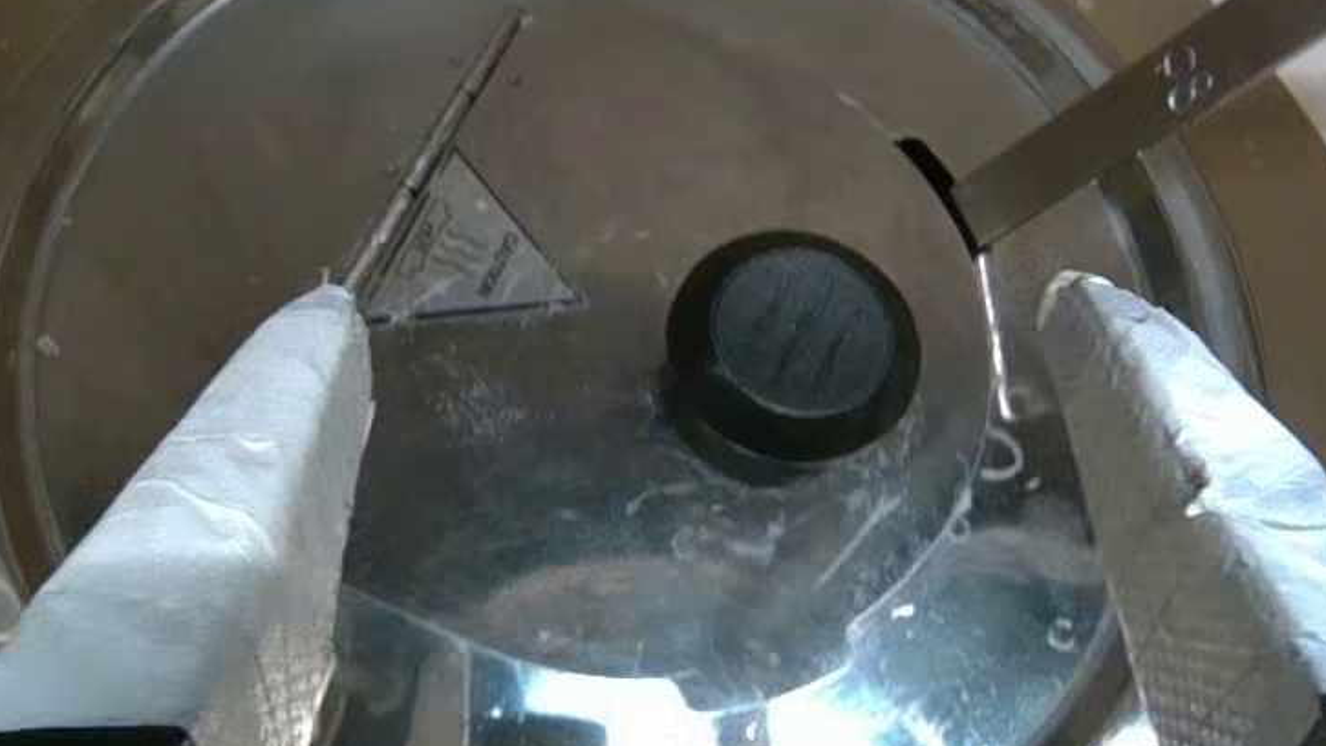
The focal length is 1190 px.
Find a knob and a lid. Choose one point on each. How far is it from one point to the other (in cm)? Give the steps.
Knob: pixel (789, 330), depth ≈ 19.7 cm
Lid: pixel (624, 85), depth ≈ 24.1 cm
Offset across the image ≈ 5.8 cm
Depth offset = 24.1 − 19.7 = 4.4 cm
Straight-line distance = √(offset across the image² + depth offset²) = √(5.8² + 4.4²) = 7.3 cm
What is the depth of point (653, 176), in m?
0.234
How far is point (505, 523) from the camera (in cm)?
20.3
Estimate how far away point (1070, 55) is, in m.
0.246
